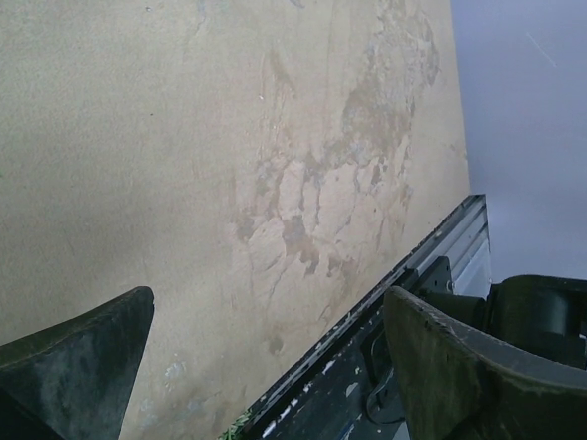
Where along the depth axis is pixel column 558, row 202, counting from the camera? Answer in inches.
21.6 inches
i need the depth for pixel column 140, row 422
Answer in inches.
7.0 inches
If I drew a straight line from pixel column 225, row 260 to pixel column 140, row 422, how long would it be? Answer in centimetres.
9.0 centimetres
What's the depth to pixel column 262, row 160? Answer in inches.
9.6 inches
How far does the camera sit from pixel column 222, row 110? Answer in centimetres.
22.0 centimetres
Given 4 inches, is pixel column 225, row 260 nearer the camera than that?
nope
